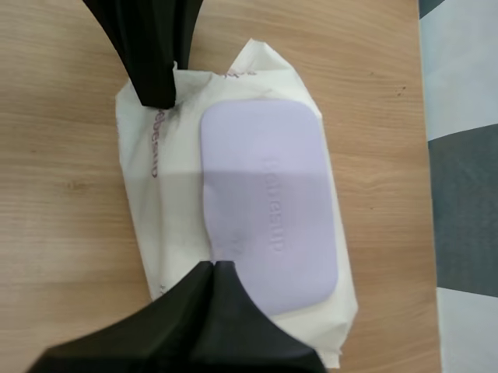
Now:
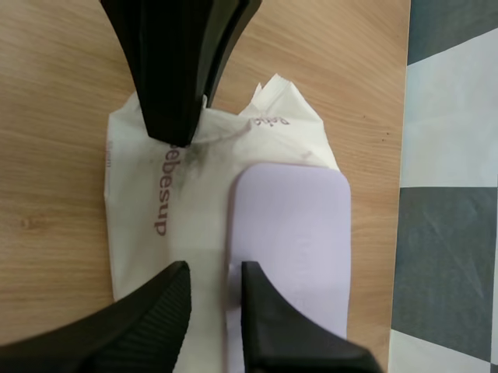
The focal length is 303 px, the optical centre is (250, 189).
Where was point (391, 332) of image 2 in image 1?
[437, 289]
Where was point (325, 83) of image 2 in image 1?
[323, 48]
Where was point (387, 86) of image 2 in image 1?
[395, 41]
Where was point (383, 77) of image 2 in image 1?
[389, 32]
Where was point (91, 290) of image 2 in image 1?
[124, 237]
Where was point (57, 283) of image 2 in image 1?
[98, 231]
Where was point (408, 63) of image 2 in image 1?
[421, 15]
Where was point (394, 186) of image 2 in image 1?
[420, 140]
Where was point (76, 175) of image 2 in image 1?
[104, 147]
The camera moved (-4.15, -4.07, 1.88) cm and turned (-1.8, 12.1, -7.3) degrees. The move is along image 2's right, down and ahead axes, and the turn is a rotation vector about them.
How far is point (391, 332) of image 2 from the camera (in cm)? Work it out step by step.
Same point in image 1: (437, 289)
Lens distortion: small
Corrected for the turn = (437, 289) rotated by (1.8, -12.1, 7.3) degrees = (345, 287)
Disparity in x = 345 - 391 = -46 px
Pixels from centre = 345 - 250 = 95 px
Depth = (focal length * move right - pixels from centre * move ahead) / disparity = (303 * (-4.15) - 95 * 1.88) / (-46) = (-1257.45 - 178.6) / (-46) = -1436.05 / (-46) = 31.2 cm
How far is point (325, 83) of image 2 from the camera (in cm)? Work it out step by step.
Same point in image 1: (323, 48)
Lens distortion: small
Corrected for the turn = (323, 48) rotated by (1.8, -12.1, 7.3) degrees = (276, 48)
Disparity in x = 276 - 325 = -49 px
Pixels from centre = 276 - 250 = 26 px
Depth = (focal length * move right - pixels from centre * move ahead) / disparity = (303 * (-4.15) - 26 * 1.88) / (-49) = (-1257.45 - 48.88) / (-49) = -1306.33 / (-49) = 26.7 cm
